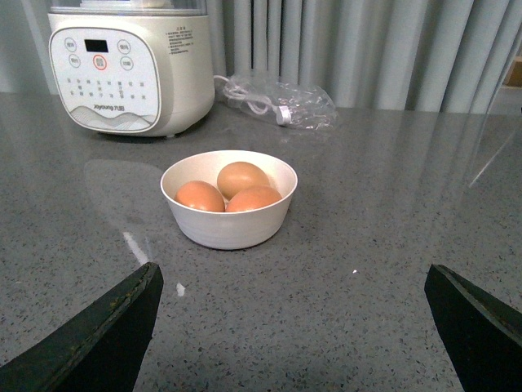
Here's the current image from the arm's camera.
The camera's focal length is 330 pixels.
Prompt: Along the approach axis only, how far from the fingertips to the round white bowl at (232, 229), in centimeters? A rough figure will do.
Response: Around 13cm.

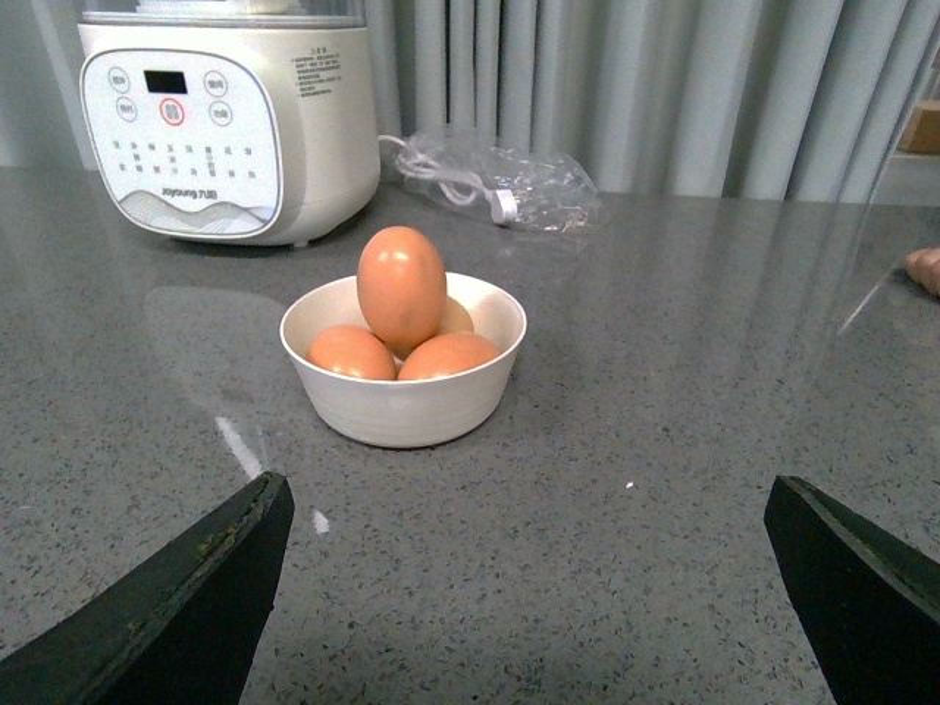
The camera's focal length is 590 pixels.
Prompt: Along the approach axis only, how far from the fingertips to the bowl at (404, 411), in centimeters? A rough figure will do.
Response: Around 13cm.

